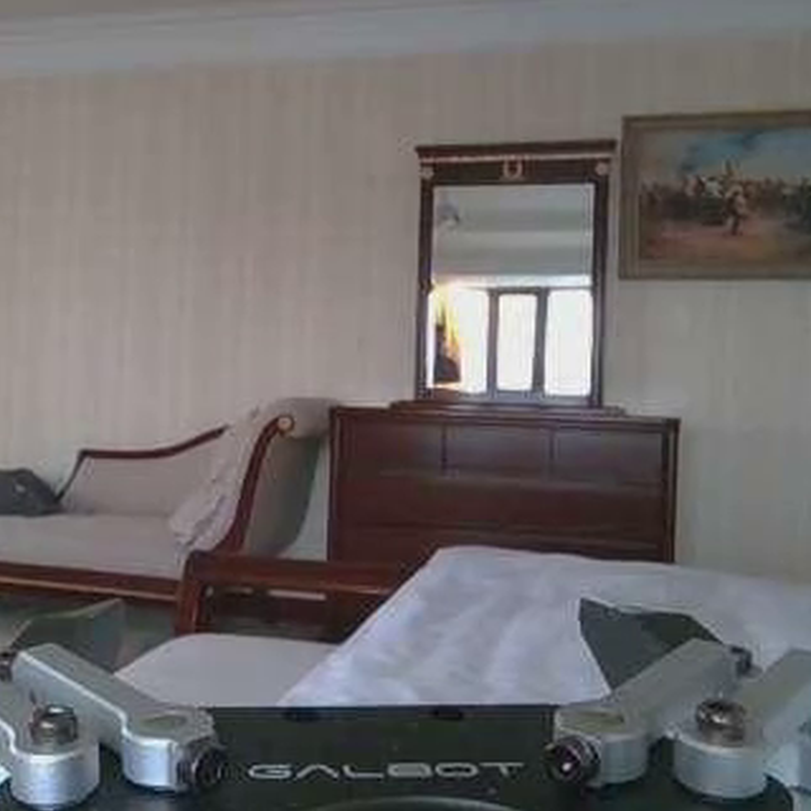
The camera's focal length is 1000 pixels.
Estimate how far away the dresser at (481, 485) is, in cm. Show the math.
True size ≈ 114.4 cm
Endpoints: (330, 480), (675, 493)
Apparent size = √((675 − 330)² + (493 − 480)²) = 345 px
Depth = focal length × true size / apparent size = 1000 × 114.4 / 345 = 331.6 cm
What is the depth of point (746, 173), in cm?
359.9
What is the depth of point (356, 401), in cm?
396.8
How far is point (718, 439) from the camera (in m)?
3.62
